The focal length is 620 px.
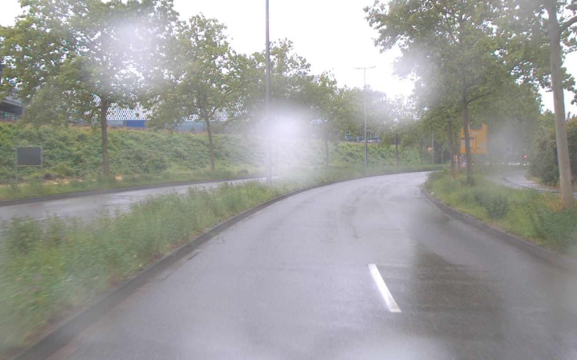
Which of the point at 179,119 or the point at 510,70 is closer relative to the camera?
the point at 510,70

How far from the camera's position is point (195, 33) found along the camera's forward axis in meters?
47.1

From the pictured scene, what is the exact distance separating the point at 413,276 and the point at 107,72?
24157mm

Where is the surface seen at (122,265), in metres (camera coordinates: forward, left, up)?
(6.92, 1.83, -0.90)

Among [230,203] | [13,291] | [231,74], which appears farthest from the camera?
[231,74]

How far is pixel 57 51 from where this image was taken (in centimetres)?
3308

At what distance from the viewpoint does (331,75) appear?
7701 centimetres

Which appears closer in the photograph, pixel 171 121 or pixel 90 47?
pixel 90 47

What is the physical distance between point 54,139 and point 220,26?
2671cm

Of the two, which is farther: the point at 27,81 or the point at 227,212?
the point at 27,81

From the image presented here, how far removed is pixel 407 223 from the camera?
1588 centimetres

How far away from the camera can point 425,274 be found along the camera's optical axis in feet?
28.7

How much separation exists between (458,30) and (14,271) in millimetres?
22961

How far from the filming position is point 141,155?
7205 cm

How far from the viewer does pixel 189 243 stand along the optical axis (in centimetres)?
1041

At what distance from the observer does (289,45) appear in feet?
202

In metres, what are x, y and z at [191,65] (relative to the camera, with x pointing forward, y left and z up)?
(42.97, 6.70, 7.55)

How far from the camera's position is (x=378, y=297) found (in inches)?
274

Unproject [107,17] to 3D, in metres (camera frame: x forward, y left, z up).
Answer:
(27.95, 8.14, 7.02)

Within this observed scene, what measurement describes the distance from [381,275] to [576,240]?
3.61 meters

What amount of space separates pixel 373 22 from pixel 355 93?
49.0m

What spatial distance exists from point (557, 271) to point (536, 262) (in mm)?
818

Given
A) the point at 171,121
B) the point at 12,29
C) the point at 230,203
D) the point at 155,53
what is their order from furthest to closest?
the point at 171,121, the point at 155,53, the point at 12,29, the point at 230,203
